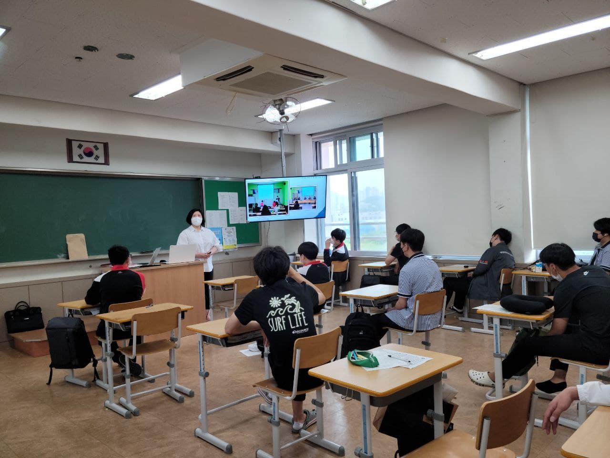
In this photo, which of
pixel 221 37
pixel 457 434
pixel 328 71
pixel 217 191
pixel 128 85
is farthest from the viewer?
pixel 217 191

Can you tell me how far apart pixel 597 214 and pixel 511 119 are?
5.07 ft

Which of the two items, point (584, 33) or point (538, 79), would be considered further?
point (538, 79)

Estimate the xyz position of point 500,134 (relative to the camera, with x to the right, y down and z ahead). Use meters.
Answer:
(2.55, -1.23, 5.84)

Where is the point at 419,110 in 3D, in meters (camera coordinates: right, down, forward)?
(1.77, -1.83, 6.98)

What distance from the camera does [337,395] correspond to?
3.59 metres

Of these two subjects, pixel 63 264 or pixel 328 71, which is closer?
pixel 328 71

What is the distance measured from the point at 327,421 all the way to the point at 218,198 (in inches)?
223

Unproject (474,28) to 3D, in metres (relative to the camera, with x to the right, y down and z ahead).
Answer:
(1.45, -1.72, 3.85)

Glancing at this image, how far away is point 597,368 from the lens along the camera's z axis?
2.74 meters

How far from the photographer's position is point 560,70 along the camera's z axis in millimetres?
5215

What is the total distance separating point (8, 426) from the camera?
10.8ft

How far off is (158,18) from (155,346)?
2.46 m

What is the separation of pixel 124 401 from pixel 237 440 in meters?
1.14

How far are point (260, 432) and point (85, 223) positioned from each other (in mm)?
4671

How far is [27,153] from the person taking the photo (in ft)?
19.4

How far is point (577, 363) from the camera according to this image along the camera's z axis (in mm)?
2791

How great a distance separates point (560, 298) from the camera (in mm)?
2869

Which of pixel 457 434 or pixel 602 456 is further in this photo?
pixel 457 434

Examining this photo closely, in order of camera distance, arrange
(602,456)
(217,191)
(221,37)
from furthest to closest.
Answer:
(217,191), (221,37), (602,456)

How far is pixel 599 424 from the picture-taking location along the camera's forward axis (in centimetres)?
141

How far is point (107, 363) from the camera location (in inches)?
143

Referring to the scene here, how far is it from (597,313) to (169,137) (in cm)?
587
